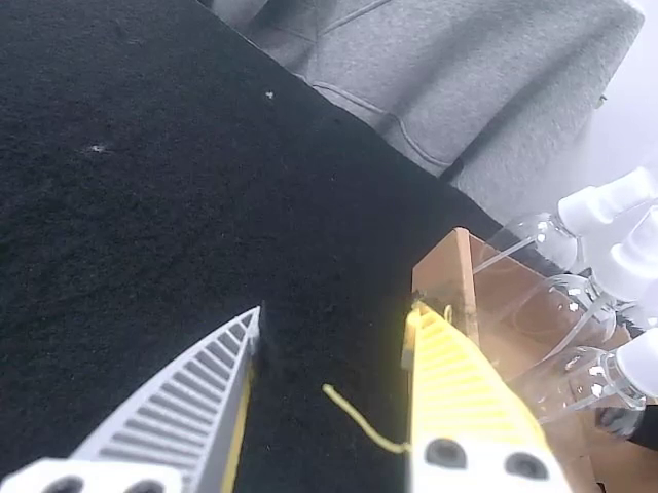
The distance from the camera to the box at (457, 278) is 0.275 meters.
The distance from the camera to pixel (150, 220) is 0.257 meters.
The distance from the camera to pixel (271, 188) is 0.329 meters.
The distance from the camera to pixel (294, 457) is 0.206 meters.
